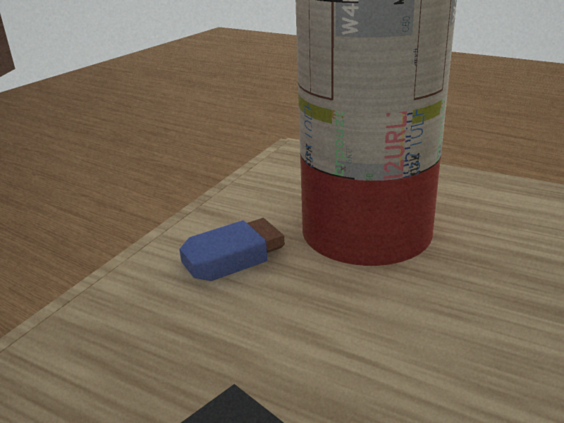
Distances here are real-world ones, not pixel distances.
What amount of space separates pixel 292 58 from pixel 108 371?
16.213 ft

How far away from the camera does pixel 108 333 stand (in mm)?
210

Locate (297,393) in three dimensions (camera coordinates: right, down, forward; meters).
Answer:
(0.005, 0.058, 0.181)

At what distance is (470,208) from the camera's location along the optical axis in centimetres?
28.0

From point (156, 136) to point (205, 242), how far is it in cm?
333.5

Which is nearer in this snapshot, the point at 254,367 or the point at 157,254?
the point at 254,367

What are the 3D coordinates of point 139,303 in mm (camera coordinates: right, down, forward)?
(-56, 36, 225)

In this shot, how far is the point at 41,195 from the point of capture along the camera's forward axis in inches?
111.17

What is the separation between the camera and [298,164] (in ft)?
1.095

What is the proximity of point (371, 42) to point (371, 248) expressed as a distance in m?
0.084

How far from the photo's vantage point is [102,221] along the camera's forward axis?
8.424 feet

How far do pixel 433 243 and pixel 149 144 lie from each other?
10.606 ft

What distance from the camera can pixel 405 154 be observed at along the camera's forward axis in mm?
218

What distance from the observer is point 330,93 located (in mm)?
211

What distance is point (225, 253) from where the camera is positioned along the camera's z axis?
0.768ft

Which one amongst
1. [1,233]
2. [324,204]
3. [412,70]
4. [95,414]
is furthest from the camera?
[1,233]

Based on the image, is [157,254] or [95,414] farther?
[157,254]

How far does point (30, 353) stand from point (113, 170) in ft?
9.766

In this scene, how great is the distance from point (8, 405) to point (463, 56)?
198.28 inches

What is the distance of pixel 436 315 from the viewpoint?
21.2cm

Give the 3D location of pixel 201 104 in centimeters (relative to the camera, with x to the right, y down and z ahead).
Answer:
(-55.8, -73.8, 395.5)

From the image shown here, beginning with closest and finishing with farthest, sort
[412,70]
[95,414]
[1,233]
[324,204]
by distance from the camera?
[95,414]
[412,70]
[324,204]
[1,233]
